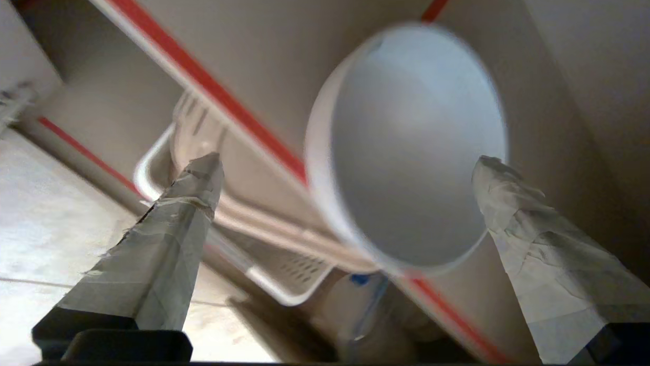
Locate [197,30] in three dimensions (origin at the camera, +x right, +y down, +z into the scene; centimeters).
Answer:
(-6.3, -7.6, 16.8)

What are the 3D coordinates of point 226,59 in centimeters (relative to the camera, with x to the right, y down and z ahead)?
(-5.1, -6.4, 17.6)

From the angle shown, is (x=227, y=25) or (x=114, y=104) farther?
(x=114, y=104)

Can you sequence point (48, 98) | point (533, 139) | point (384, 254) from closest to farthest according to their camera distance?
1. point (384, 254)
2. point (533, 139)
3. point (48, 98)

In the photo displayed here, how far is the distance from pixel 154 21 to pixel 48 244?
1.770 feet

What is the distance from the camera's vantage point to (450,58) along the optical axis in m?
0.177

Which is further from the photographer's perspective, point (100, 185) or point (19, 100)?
point (100, 185)

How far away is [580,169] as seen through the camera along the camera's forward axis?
0.338 metres

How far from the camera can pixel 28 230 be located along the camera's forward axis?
514 mm

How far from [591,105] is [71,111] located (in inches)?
25.17

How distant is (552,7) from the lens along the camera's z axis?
29.5cm

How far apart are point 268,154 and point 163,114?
1.397 ft

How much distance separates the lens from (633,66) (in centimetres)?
29.4

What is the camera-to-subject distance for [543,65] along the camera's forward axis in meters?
0.314

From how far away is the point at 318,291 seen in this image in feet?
1.811

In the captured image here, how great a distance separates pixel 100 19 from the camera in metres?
0.502

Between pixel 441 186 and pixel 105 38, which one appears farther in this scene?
pixel 105 38

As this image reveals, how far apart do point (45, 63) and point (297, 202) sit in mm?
340

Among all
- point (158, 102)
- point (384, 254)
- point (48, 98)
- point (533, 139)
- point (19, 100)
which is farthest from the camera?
point (158, 102)

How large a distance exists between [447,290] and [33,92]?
0.481 meters

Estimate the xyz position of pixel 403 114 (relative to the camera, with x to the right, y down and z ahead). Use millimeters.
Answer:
(46, -40, 201)

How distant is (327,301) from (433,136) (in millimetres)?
391

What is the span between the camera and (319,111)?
14.5 centimetres
